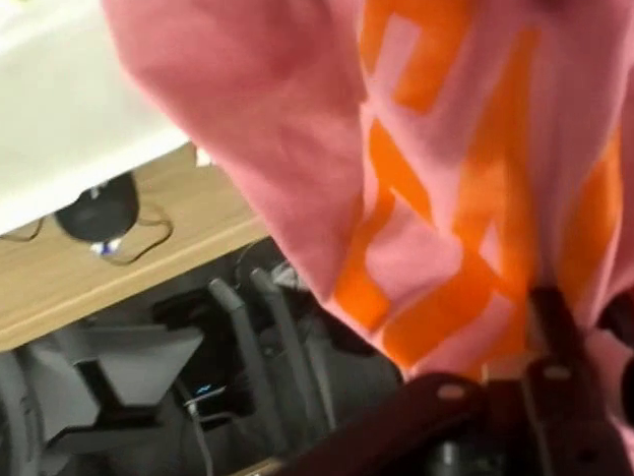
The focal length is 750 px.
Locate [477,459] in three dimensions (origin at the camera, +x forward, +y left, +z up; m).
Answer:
(0.116, -0.025, -0.035)

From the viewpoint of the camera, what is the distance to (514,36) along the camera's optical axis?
0.16 meters

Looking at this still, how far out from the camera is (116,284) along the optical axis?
124.9cm

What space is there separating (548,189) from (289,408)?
273.4 cm

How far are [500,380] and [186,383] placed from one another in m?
2.68

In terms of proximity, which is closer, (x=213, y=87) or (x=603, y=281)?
(x=603, y=281)

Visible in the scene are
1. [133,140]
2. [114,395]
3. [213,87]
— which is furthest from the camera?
[114,395]

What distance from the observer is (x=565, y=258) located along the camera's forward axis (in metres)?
0.15

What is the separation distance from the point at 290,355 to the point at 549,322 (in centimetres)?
274.6

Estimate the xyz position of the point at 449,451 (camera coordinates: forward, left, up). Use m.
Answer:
(0.110, -0.020, -0.032)

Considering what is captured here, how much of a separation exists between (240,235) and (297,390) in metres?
1.71

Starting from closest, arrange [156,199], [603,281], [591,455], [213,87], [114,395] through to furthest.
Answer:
[591,455] < [603,281] < [213,87] < [156,199] < [114,395]

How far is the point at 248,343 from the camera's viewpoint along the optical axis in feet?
9.37

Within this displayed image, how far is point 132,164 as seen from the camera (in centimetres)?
44.1

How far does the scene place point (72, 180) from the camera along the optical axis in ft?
1.43

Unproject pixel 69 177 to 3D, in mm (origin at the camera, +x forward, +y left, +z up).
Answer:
(437, 132, 33)

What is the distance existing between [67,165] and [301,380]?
8.020ft

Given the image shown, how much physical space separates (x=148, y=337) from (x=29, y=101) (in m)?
1.58

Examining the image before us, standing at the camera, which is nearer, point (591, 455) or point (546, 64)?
point (591, 455)

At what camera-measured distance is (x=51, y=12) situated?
1.487 ft

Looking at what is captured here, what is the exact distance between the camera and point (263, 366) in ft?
9.34

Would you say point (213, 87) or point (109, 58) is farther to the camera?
point (109, 58)

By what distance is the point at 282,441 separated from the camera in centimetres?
271.6
